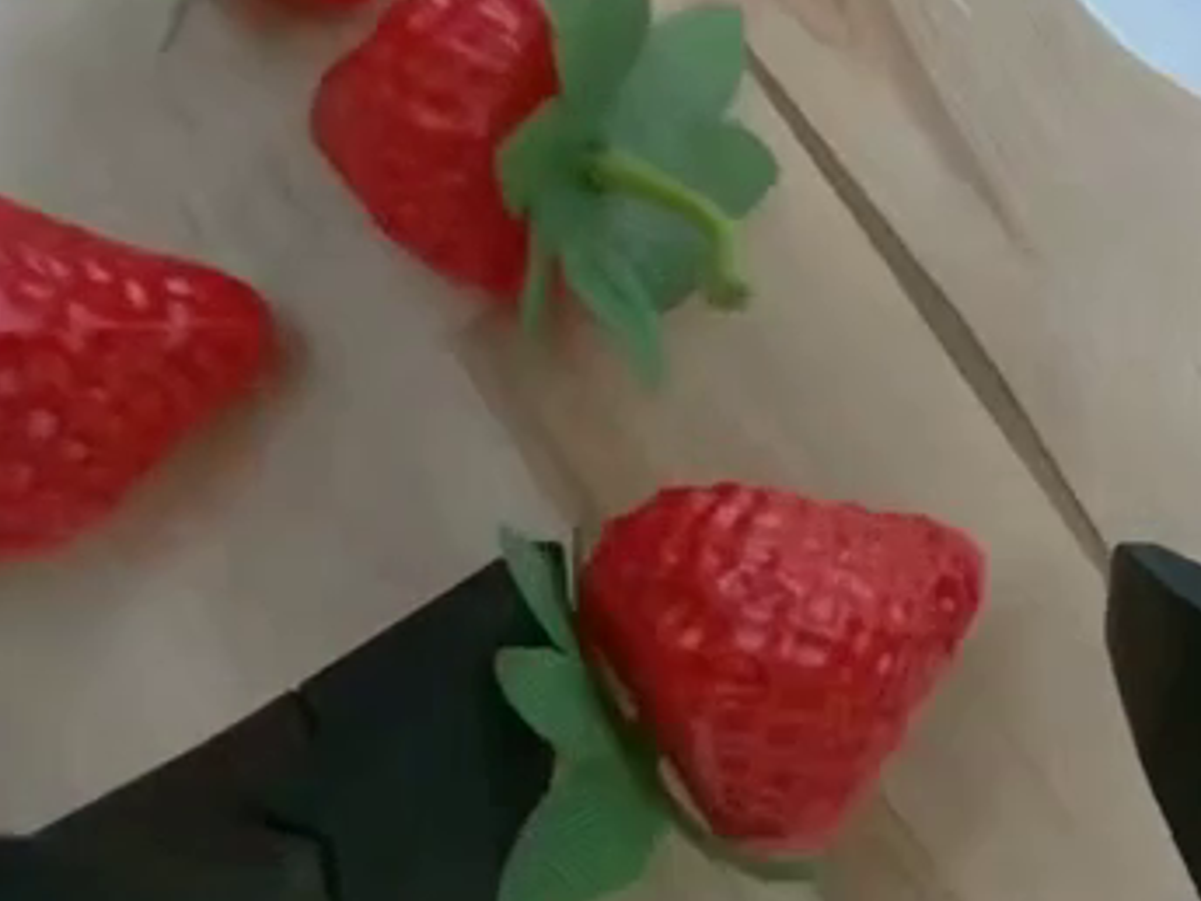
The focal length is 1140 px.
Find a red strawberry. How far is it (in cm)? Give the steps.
Location: (780, 609)
Endpoints: (601, 535), (906, 726)
Size in pixels = √((906 - 601)² + (726 - 535)²) = 360 px
Physical size ≈ 2.9 cm
Depth = focal length × physical size / size in pixels = 1140 × 2.9 / 360 = 9.2 cm
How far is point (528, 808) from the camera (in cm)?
8.9
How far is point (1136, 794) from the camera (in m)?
0.118
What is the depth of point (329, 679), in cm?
7.4
